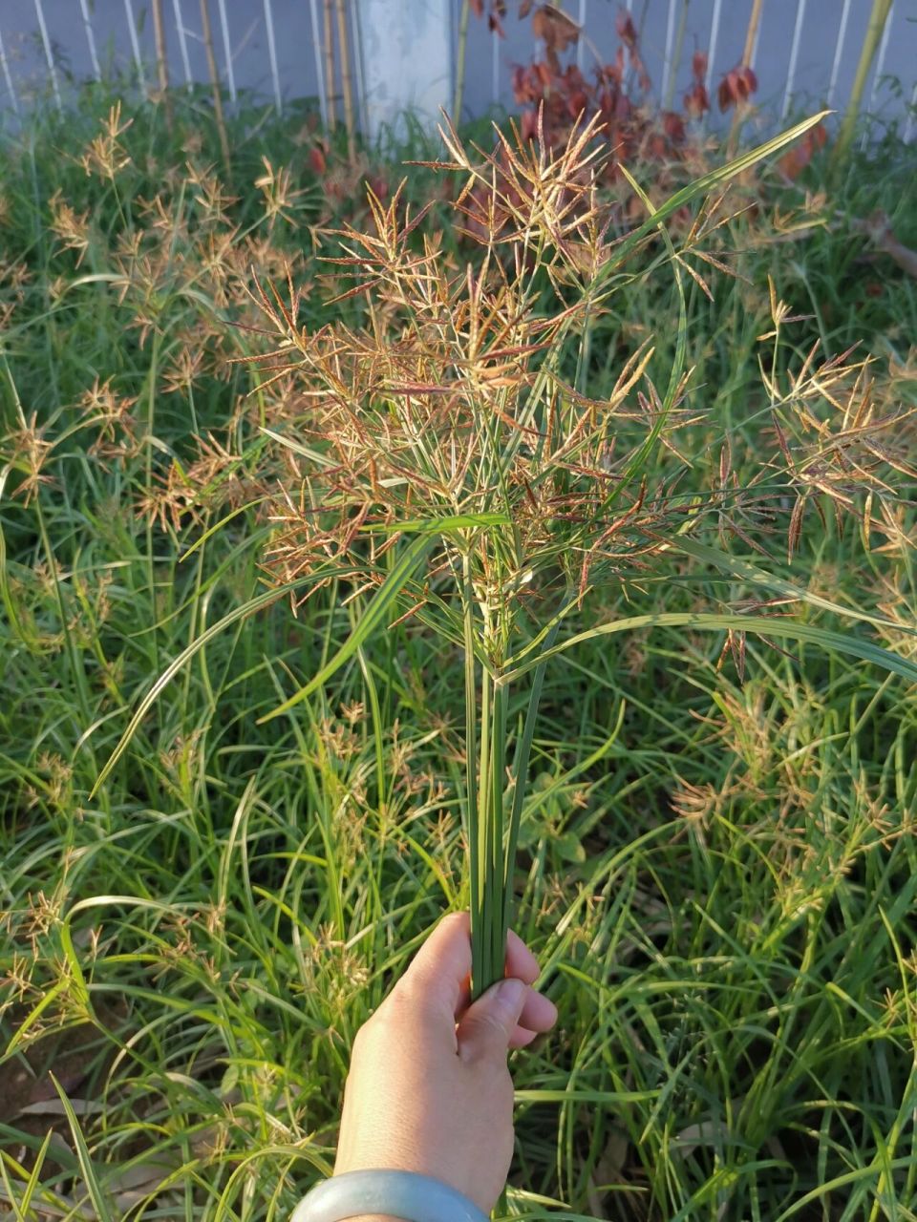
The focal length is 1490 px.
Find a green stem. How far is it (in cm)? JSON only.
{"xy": [470, 751], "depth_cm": 88.5}
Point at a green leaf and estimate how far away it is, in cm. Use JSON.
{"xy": [196, 649], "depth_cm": 75.0}
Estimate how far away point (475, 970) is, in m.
0.940
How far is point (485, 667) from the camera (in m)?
0.860
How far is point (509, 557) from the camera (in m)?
0.819
